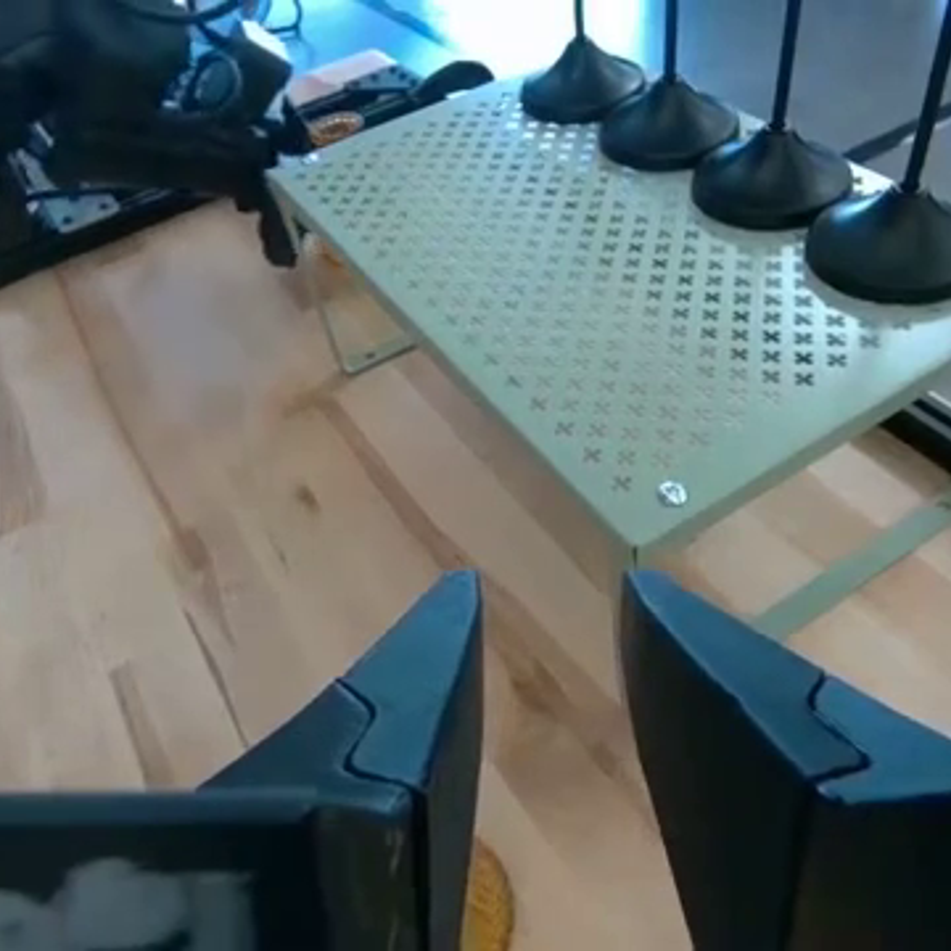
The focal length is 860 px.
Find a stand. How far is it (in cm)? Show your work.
Position in the image: (669, 128)
Edges: (650, 84), (734, 129)
Apparent size = √((734 − 650)² + (129 − 84)²) = 95 px
Physical size ≈ 4.6 cm
Depth = focal length × physical size ÷ apparent size = 860 × 4.6 ÷ 95 = 41.6 cm
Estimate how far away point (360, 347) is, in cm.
56.4
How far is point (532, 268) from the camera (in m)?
0.365
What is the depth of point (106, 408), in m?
0.557
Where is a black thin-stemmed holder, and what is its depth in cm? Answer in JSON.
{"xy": [899, 249], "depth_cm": 31.6}
